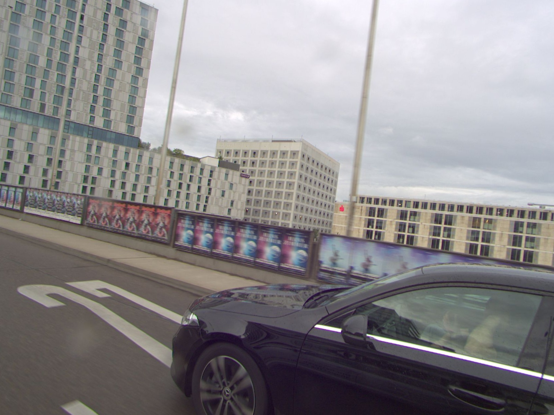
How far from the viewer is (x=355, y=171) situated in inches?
267

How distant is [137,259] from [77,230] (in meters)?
4.20

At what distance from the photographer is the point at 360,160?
6.91 m

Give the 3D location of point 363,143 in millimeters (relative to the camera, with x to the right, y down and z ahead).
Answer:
(1771, -1261, 6962)

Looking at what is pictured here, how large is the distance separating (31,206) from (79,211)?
10.00ft

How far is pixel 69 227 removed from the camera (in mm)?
11235

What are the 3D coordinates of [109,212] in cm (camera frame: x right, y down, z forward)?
(-487, 14, 1010)

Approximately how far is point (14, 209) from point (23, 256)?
721cm

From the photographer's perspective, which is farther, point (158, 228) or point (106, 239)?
point (106, 239)

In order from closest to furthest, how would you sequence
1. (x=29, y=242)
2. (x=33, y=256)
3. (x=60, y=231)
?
1. (x=33, y=256)
2. (x=29, y=242)
3. (x=60, y=231)

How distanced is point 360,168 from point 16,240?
9.28m

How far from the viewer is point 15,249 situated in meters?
8.19

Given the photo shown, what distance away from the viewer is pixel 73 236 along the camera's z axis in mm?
10708

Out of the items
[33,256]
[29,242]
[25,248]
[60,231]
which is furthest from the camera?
[60,231]

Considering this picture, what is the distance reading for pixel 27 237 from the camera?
951 centimetres

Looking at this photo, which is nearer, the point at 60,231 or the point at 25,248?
the point at 25,248

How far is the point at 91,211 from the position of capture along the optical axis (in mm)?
10613

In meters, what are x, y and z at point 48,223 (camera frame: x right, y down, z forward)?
(-7.82, 0.55, 11.91)

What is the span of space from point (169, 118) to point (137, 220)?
9.69 ft

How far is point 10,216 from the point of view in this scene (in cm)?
1343

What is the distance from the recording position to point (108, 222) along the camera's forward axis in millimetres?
10024

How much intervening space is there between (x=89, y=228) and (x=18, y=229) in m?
2.15

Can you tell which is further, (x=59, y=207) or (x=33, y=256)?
(x=59, y=207)
